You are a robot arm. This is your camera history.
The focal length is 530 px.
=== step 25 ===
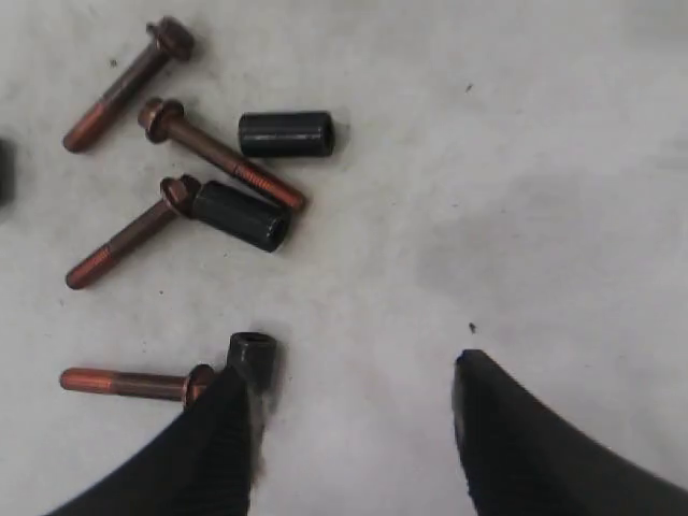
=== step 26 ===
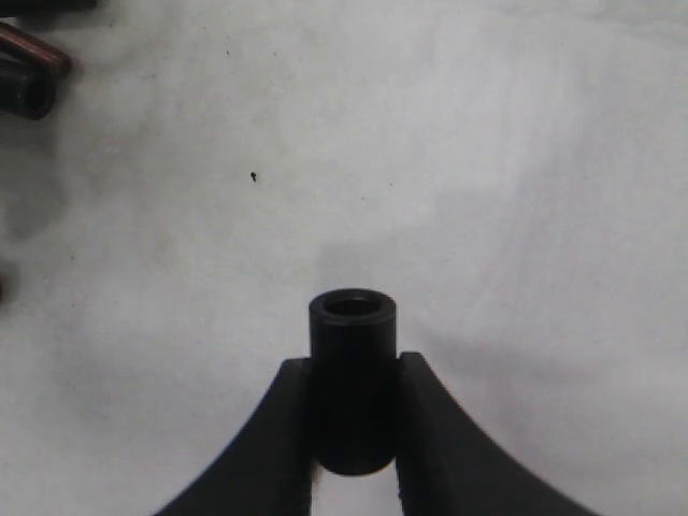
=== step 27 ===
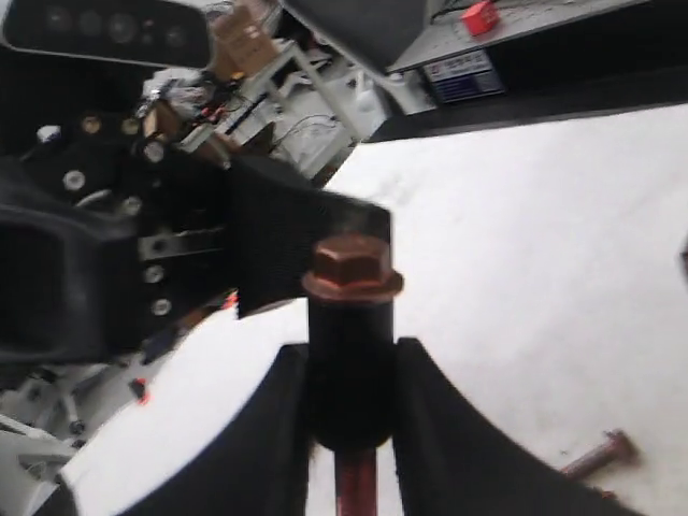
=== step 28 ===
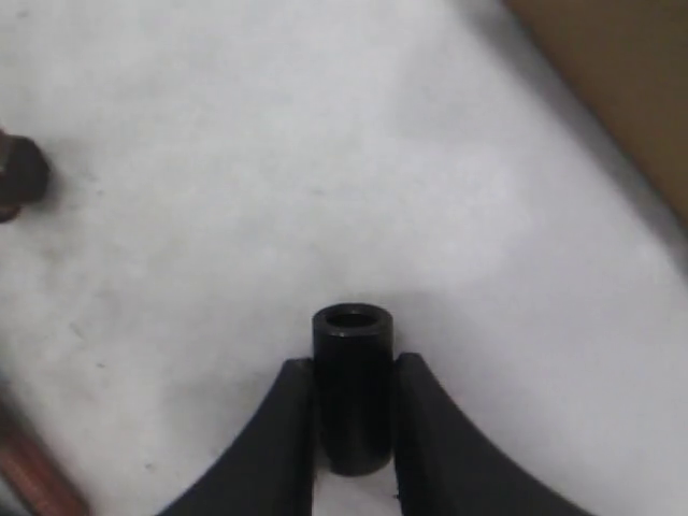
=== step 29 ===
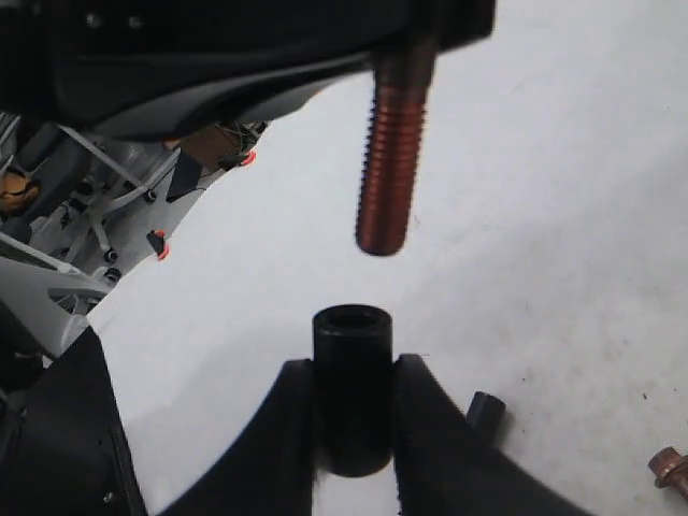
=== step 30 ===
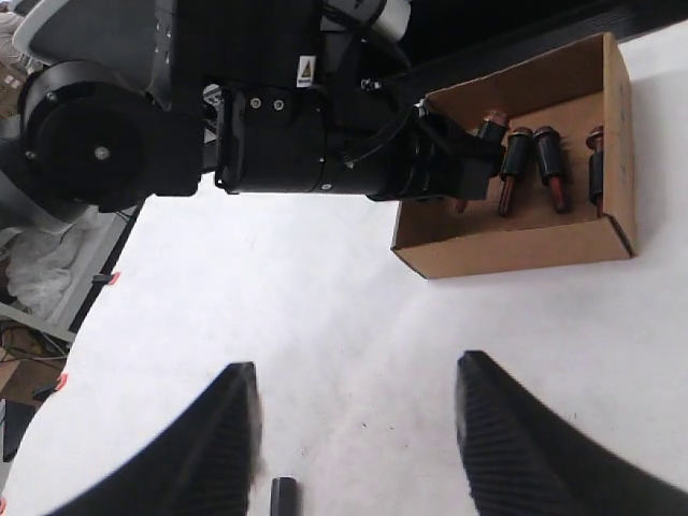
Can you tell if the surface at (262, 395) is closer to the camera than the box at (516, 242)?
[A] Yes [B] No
B
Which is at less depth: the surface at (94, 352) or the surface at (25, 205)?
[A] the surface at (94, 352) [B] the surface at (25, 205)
B
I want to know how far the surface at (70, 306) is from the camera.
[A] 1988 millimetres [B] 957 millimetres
A
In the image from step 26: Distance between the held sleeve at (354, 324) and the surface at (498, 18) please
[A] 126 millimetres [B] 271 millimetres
A
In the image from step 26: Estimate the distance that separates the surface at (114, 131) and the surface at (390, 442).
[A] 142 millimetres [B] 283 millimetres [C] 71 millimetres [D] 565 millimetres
A
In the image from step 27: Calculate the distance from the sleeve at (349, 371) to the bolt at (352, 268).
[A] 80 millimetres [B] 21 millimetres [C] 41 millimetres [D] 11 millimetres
B
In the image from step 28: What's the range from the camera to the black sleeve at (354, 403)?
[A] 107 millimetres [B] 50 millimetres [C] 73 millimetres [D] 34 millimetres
A
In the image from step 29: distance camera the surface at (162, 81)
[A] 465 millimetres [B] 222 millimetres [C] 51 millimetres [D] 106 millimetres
D
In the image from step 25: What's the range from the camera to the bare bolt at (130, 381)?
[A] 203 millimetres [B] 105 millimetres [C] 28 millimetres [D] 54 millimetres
A
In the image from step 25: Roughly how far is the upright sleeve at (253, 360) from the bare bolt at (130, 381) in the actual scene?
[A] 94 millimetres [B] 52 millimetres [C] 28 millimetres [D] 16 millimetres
B
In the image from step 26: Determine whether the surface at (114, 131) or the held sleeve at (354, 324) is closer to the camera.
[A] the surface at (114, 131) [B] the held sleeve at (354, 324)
B
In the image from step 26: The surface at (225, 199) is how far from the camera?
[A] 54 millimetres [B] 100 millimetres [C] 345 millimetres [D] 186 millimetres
D
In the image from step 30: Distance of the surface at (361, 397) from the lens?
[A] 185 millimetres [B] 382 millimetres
B
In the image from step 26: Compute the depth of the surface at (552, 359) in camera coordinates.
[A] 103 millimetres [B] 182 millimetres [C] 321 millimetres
B
